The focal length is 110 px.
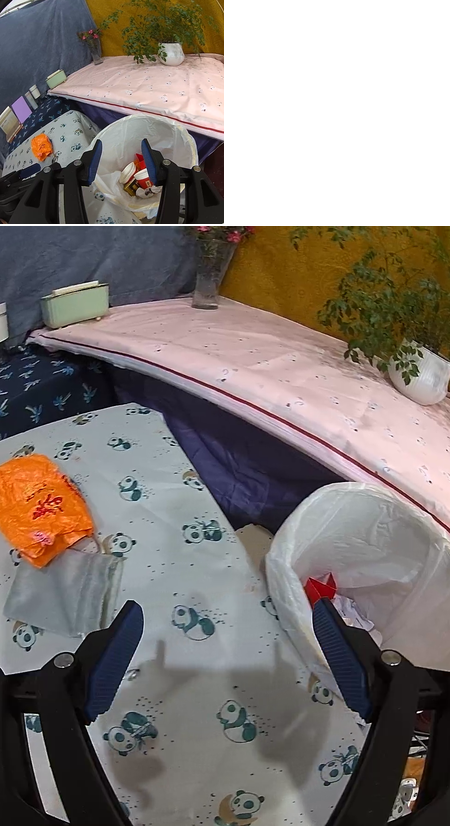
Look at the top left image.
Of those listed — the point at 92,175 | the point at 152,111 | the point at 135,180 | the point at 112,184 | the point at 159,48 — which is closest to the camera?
the point at 92,175

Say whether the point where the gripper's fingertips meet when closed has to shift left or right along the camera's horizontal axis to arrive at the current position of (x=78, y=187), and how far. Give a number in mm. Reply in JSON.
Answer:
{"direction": "left", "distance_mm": 36}

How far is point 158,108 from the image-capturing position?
0.266m

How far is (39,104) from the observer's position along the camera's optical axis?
0.909 m

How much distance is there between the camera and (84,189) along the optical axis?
0.189 meters

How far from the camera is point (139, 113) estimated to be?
1.006 ft

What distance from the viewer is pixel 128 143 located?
0.354 metres

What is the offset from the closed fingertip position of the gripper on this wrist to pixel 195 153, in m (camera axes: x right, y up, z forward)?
(0.157, -0.043, 0.031)

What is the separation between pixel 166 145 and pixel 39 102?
112.5 centimetres

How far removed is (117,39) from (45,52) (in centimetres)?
71.6

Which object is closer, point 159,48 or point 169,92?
point 169,92

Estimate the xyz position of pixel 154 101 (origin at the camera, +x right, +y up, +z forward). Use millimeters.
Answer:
(123, 32, 295)

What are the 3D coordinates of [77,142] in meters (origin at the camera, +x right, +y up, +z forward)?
(-0.108, -0.094, 0.314)

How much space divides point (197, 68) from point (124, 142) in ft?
1.747

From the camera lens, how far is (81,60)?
1088mm

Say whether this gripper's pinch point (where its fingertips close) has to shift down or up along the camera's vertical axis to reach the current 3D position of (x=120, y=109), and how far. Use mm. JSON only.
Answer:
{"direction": "up", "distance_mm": 48}

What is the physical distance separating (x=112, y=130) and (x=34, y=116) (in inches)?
30.76

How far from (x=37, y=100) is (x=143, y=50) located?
1027 mm

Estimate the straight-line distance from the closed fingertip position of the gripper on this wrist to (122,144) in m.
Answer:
0.229

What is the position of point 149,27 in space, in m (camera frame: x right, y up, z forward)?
(0.191, 0.469, 0.419)

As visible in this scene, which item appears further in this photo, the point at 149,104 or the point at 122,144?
the point at 122,144

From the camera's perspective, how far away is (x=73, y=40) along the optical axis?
897mm

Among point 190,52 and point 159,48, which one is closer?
point 159,48

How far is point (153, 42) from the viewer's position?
1.662 ft

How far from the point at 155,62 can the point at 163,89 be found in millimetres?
365

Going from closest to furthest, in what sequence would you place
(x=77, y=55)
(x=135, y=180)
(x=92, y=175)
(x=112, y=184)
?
(x=92, y=175)
(x=112, y=184)
(x=135, y=180)
(x=77, y=55)

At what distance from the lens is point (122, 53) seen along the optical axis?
977mm
